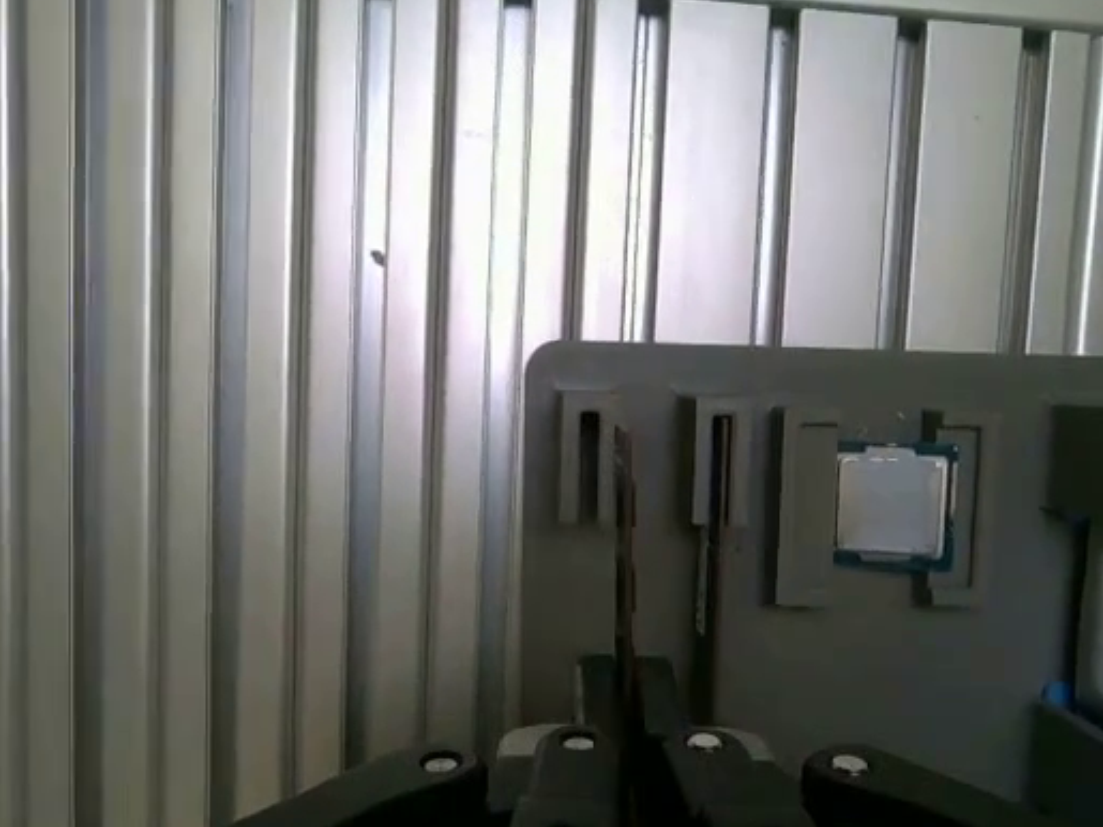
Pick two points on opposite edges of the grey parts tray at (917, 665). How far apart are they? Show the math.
Real size ≈ 17.0 cm
Opposite edges: (524, 560), (1074, 578)
Size in pixels = √((1074 − 524)² + (578 − 560)²) = 550 px
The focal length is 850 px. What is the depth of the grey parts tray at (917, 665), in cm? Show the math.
Depth = focal length × real size / size in pixels = 850 × 17.0 / 550 = 26.3 cm
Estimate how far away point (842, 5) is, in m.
0.249
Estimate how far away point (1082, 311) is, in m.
0.262
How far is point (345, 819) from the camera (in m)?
0.096
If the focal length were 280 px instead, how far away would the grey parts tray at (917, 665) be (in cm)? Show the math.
Depth = focal length × real size / size in pixels = 280 × 17.0 / 550 = 8.7 cm
